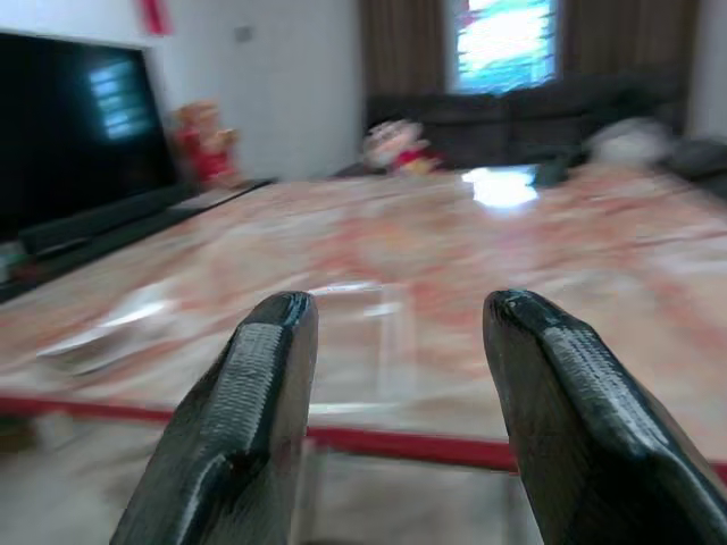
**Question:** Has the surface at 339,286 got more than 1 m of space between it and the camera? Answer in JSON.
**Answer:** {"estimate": false}

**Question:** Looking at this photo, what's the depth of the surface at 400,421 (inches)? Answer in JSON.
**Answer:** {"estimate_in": 11.4}

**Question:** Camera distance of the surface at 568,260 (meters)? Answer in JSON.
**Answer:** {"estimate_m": 0.500}

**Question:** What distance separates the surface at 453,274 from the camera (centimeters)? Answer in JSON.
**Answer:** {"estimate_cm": 49.5}

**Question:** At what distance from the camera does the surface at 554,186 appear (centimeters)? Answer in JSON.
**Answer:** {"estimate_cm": 84.6}

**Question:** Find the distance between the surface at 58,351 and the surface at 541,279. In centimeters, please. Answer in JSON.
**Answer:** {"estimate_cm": 44.7}

